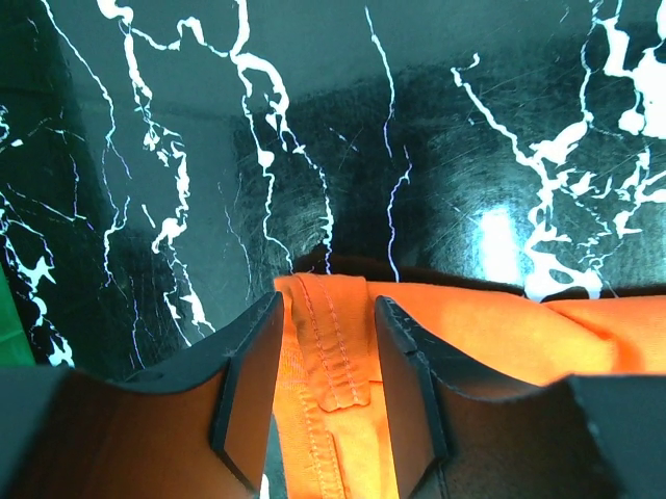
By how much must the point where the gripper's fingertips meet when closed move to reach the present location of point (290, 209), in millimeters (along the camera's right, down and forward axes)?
(-17, -38, 22)

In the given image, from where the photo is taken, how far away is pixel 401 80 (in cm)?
15.1

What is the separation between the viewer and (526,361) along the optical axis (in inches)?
5.85

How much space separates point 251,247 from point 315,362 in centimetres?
5.8

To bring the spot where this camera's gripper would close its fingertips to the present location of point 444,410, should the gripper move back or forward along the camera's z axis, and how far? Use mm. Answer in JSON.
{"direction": "back", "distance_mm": 85}

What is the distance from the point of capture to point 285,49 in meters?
0.156

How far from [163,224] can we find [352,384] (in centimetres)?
11.0

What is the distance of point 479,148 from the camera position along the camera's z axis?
0.151 metres

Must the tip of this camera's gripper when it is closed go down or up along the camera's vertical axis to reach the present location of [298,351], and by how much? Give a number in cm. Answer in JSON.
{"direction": "down", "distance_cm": 1.9}

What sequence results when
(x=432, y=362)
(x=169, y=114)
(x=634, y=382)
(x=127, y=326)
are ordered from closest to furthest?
1. (x=634, y=382)
2. (x=432, y=362)
3. (x=169, y=114)
4. (x=127, y=326)

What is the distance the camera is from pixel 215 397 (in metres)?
0.069

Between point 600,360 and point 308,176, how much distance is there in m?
0.130

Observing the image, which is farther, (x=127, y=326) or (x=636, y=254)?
(x=127, y=326)

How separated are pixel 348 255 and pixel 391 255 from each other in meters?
0.018

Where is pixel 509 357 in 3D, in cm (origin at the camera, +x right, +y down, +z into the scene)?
(6.5, 3.8, 14.9)

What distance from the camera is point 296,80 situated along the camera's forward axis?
0.520 feet

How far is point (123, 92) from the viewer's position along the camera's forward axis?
6.85 inches

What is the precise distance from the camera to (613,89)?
138 mm

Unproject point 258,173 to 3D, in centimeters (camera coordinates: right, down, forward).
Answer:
(-3.2, -3.4, 17.0)

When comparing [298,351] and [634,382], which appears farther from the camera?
[298,351]

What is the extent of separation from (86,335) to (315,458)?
0.443 feet

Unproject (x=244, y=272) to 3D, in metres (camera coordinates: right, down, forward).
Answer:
(-0.041, 0.009, 0.183)

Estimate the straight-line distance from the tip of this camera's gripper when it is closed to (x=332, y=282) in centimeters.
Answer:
1.1

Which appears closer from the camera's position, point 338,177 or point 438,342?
point 438,342

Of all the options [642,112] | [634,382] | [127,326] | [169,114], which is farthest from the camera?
[127,326]

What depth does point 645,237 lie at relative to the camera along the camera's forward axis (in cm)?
14.7

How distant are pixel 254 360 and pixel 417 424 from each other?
0.041 m
